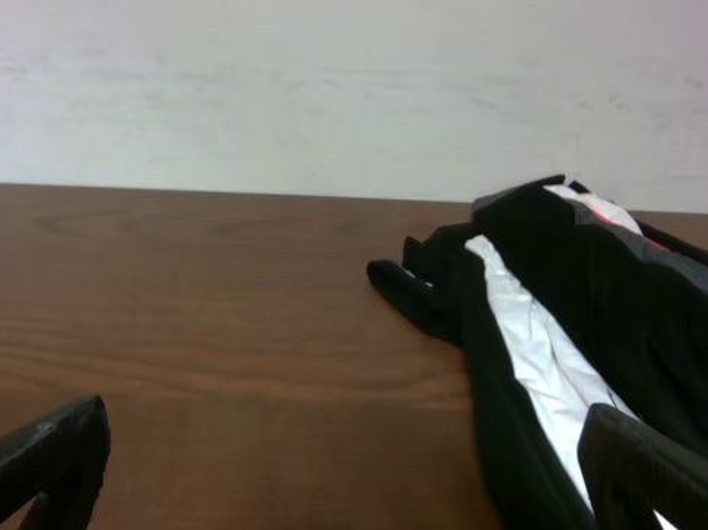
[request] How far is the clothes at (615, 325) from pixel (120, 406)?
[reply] roughly 354 mm
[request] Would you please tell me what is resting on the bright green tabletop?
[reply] The brown surface, which isn't bright green, has a bundle of dark and white fabric on it.
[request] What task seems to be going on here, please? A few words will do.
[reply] Probably picking up or handling clothes
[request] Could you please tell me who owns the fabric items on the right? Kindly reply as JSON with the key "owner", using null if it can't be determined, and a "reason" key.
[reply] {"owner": null, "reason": "The photo can't show who owns the fabric items."}
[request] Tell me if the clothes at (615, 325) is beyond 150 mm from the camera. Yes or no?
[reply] yes
